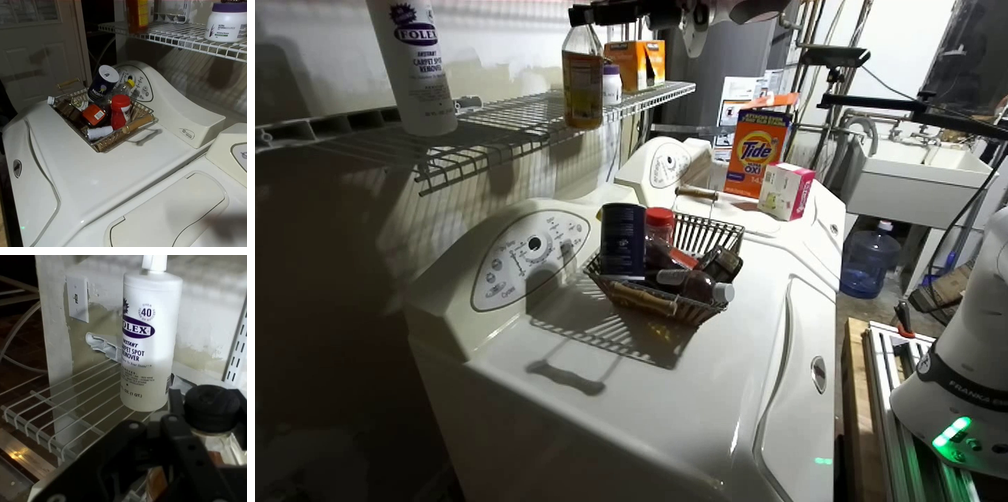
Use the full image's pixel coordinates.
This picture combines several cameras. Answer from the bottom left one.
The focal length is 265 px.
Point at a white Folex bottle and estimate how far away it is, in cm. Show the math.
Location: (150, 339)
Opposite edges: (122, 325), (176, 327)
Span in pixels = sqrt((176 - 122)^2 + (327 - 325)^2) = 54 px
True span ≈ 7.5 cm
Distance from the camera = focal length * true span / span in pixels = 265 * 7.5 / 54 = 36.8 cm
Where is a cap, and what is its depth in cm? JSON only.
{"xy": [212, 411], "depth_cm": 14.2}
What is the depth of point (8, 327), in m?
3.320
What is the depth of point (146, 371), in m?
0.383
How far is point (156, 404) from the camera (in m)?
0.421
